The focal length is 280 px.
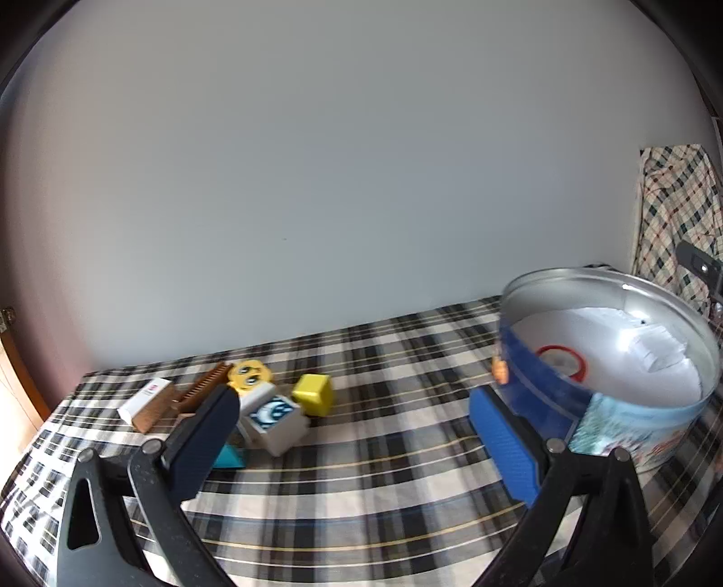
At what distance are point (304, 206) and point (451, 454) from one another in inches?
12.70

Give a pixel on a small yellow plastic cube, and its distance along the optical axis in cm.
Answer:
[312, 394], 22.5 cm

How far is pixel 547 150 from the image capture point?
323 mm

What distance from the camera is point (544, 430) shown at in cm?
14.8

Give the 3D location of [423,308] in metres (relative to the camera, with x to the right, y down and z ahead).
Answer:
(0.102, 0.000, 0.399)

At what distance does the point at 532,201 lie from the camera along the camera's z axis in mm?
357

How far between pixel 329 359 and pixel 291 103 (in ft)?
1.11

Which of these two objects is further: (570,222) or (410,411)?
(570,222)

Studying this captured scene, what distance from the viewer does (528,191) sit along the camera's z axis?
0.35 m

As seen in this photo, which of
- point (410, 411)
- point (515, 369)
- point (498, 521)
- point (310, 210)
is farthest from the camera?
point (310, 210)

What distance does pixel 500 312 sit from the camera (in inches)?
8.35

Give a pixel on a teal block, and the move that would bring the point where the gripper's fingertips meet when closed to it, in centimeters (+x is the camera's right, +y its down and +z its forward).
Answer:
(229, 456), offset (-9.6, 8.0, 4.7)

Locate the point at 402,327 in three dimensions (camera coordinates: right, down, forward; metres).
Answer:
(0.064, 0.025, 0.360)

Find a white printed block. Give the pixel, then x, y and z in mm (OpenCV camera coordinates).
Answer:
(274, 420), at (-61, 86, 196)

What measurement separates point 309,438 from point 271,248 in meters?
0.25

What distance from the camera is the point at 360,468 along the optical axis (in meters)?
0.18

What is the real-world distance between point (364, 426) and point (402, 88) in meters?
0.41

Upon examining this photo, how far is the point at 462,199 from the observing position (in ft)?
1.15

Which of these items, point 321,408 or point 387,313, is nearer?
point 321,408

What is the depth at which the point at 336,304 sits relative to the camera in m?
0.39
